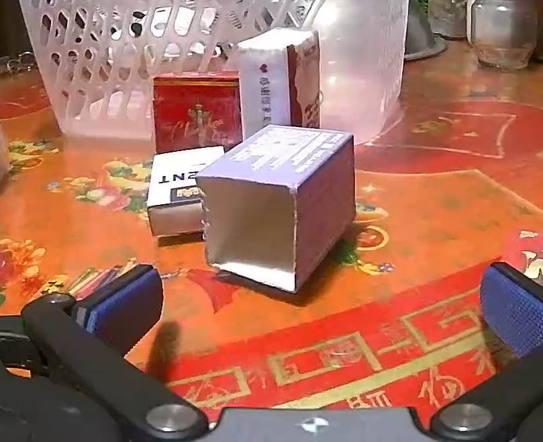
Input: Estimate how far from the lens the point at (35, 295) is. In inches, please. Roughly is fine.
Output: 7 in from the camera.
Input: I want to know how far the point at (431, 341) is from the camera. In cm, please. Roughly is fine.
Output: Looks like 15 cm.
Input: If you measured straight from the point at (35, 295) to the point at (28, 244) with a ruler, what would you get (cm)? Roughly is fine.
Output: My estimate is 4 cm.
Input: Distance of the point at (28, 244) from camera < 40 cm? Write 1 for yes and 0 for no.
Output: 1
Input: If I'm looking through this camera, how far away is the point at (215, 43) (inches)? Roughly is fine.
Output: The point at (215, 43) sits about 10 in away.
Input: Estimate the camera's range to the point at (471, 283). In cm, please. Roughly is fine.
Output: The camera is 17 cm from the point at (471, 283).
